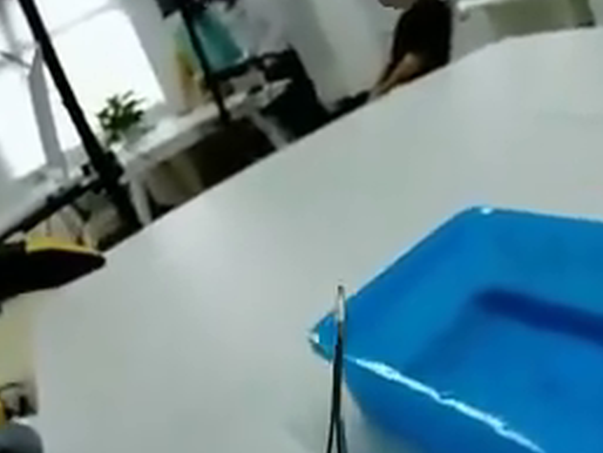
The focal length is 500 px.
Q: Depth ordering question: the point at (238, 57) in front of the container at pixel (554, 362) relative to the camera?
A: no
